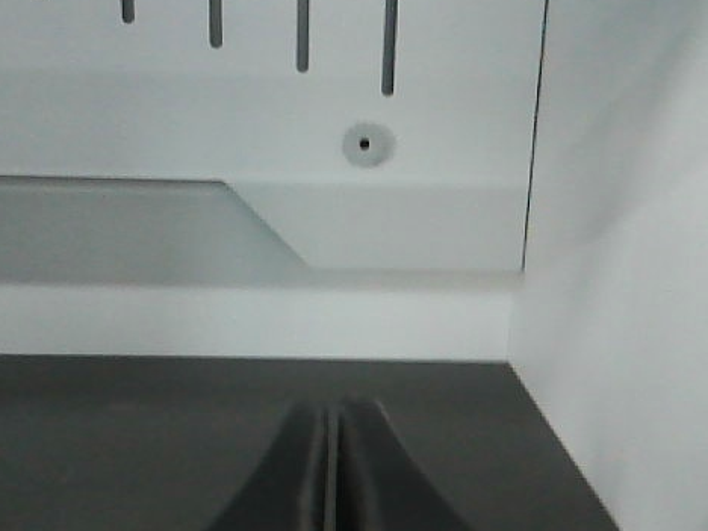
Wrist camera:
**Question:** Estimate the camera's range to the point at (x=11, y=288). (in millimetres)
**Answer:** It's about 924mm away.

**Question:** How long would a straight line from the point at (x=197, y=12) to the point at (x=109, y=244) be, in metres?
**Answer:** 0.295m

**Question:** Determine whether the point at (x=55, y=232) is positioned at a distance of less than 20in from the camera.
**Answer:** no

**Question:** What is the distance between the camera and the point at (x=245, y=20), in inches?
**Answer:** Depth: 32.7in.

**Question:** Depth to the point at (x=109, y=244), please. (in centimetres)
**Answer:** Its depth is about 90.8cm.

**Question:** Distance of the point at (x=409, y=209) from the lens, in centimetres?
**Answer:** Its depth is about 89.4cm.

